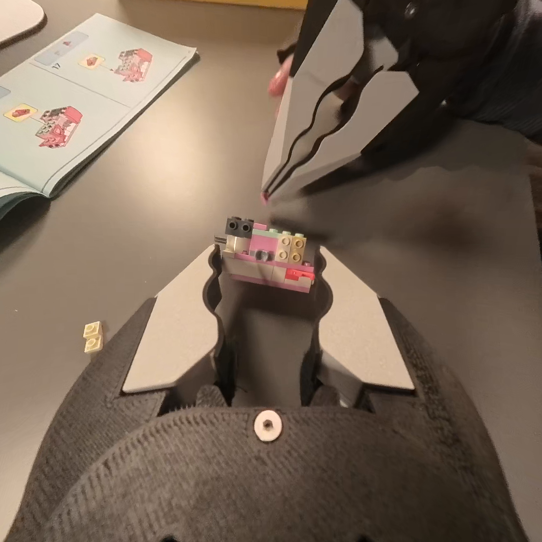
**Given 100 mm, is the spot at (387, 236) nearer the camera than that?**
no

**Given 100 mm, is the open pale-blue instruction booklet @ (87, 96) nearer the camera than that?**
no

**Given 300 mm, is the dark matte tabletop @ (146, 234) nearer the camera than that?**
yes

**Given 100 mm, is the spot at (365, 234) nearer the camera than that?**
no

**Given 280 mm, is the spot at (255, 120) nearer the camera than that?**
yes

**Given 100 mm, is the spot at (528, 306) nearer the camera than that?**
no

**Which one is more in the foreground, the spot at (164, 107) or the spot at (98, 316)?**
spot at (98, 316)

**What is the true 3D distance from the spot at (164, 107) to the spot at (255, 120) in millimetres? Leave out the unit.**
81

